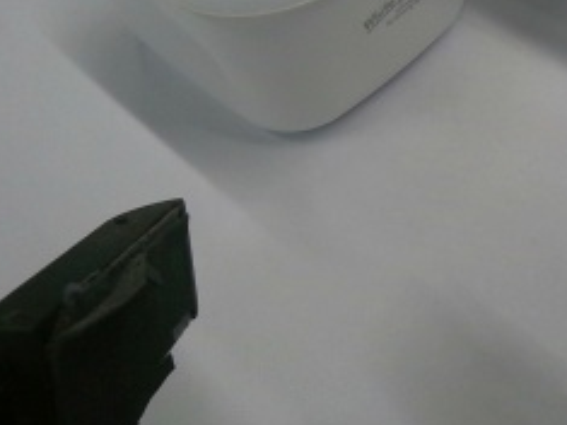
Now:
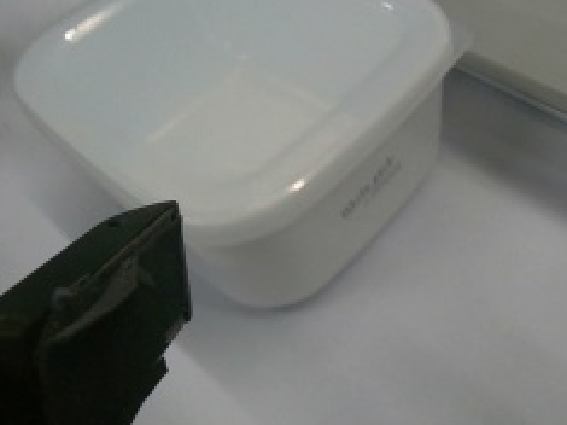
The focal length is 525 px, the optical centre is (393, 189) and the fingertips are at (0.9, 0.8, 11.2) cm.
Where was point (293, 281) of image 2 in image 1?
[307, 103]
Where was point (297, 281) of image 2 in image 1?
[312, 104]
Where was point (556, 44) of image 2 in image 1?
out of view
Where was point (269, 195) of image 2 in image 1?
out of view
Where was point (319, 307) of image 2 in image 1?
[330, 141]
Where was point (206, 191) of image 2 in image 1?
out of view
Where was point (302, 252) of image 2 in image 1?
[320, 58]
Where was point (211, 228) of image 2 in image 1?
out of view
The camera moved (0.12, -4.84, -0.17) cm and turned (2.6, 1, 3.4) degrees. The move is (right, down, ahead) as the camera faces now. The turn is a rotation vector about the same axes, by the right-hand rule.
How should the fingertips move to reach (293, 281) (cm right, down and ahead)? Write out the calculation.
In image 1: (307, 103)
Lens distortion: small
Without the rotation = (307, 103) rotated by (-2.6, -1, -3.4) degrees = (294, 133)
Parallax in y = 133 - 281 = -148 px
Pixels from centre = 133 - 189 = -56 px
Depth = (focal length × move down - pixels from centre × move ahead) / parallax = (525 × (-4.84) - (-56) × (-0.17)) / (-148) = (-2541 - 9.52) / (-148) = -2550.52 / (-148) = 17.2 cm
Right of the camera = (x - centre x) × depth / focal length = (293 - 393) × 17.2 / 525 = -3.3 cm
Down from the camera = (y - centre y) × depth / focal length = (281 - 189) × 17.2 / 525 = 3.0 cm
Offset = (right, down, depth) - fingertips = (-3.3, 3.0, 17.2) - (0.9, 0.8, 11.2) = (-4.2, 2.2, 6.0) cm
Between the fingers? no
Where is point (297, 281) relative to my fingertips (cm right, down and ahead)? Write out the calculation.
In image 1: (312, 104)
Lens distortion: small
Without the rotation = (312, 104) rotated by (-2.6, -1, -3.4) degrees = (299, 133)
Parallax in y = 133 - 281 = -148 px
Pixels from centre = 133 - 189 = -56 px
Depth = (focal length × move down - pixels from centre × move ahead) / parallax = (525 × (-4.84) - (-56) × (-0.17)) / (-148) = (-2541 - 9.52) / (-148) = -2550.52 / (-148) = 17.2 cm
Right of the camera = (x - centre x) × depth / focal length = (297 - 393) × 17.2 / 525 = -3.1 cm
Down from the camera = (y - centre y) × depth / focal length = (281 - 189) × 17.2 / 525 = 3.0 cm
Offset = (right, down, depth) - fingertips = (-3.1, 3.0, 17.2) - (0.9, 0.8, 11.2) = (-4.0, 2.2, 6.0) cm
Between the fingers? no
